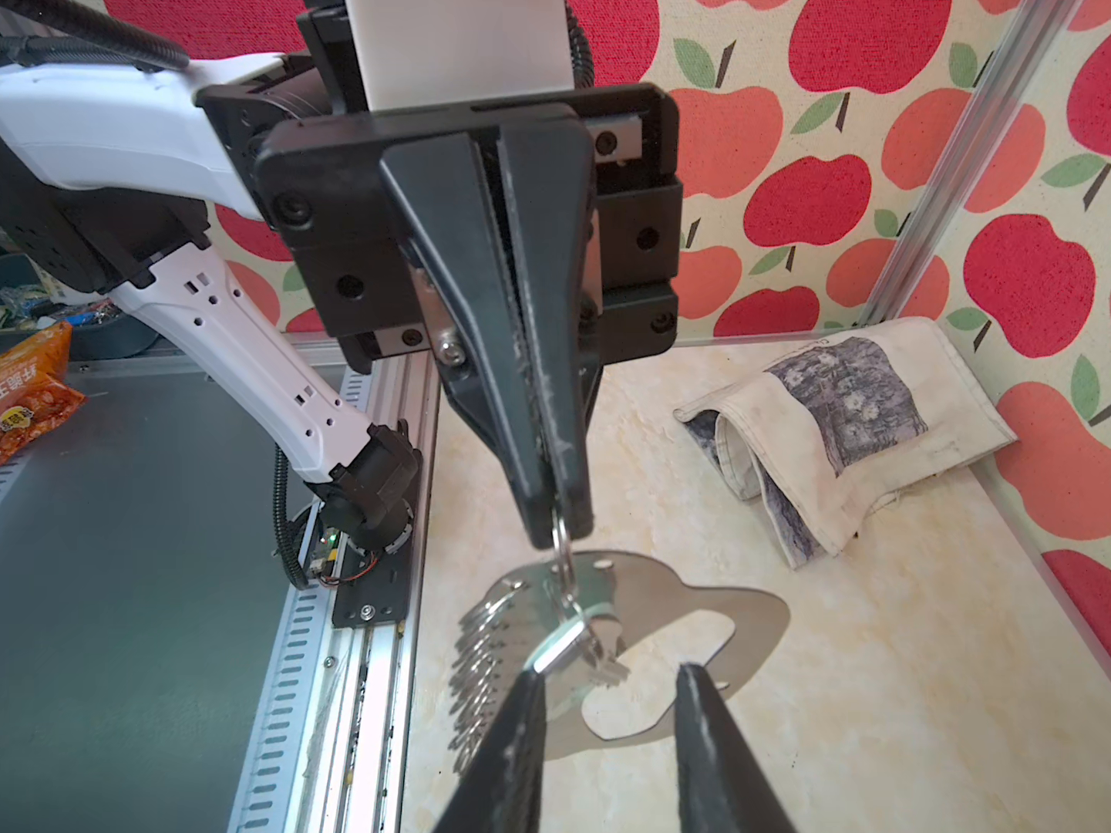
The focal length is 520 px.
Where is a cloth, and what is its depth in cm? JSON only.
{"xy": [871, 412], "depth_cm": 64.7}
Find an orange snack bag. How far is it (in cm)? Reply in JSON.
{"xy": [23, 403], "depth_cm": 60.6}
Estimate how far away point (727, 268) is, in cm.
79.0
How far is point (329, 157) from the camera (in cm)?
10.0
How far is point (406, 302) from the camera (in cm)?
12.5
